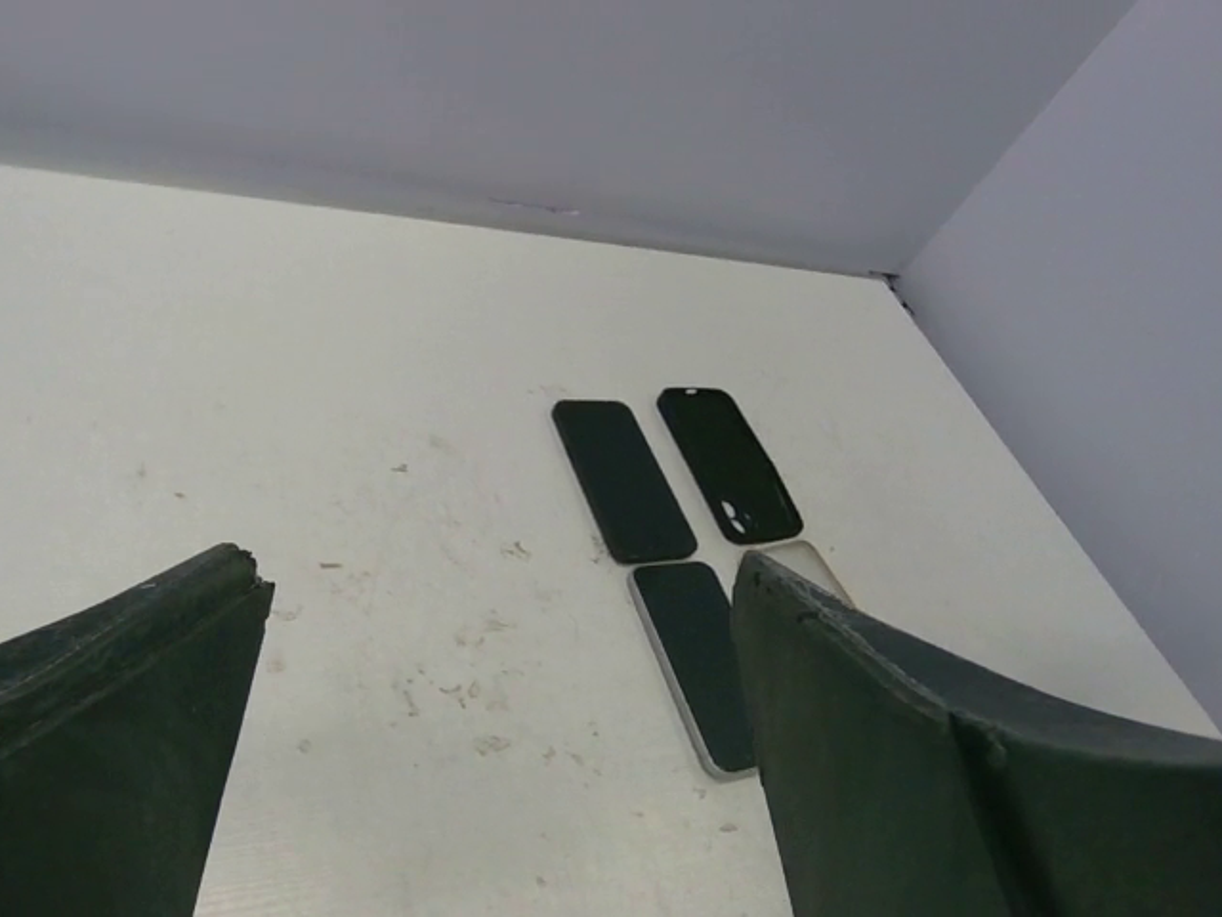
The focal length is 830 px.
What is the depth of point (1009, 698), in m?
0.08
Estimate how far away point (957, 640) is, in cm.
63.7
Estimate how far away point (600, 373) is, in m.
0.69
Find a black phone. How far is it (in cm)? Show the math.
Pixel: (682, 602)
Opposite edges: (668, 565), (746, 772)
Apparent size = sqrt((746 - 668)^2 + (772 - 565)^2) = 221 px
True size ≈ 14.3 cm
Depth = focal length * true size / apparent size = 830 * 14.3 / 221 = 53.7 cm
